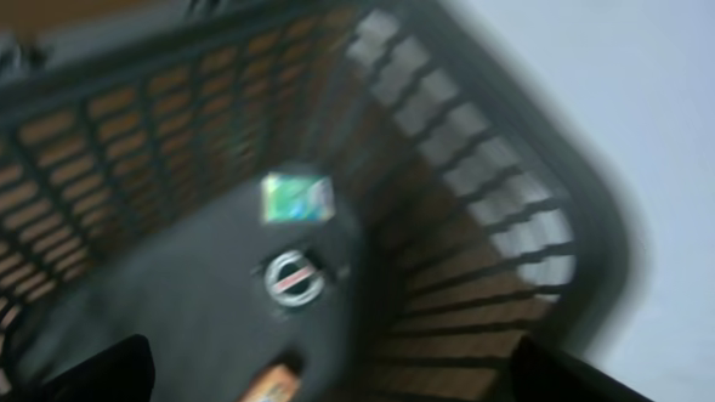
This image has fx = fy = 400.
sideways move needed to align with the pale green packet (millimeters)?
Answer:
Left: 36 millimeters.
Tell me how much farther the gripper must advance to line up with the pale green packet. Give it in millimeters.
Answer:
Roughly 338 millimeters.
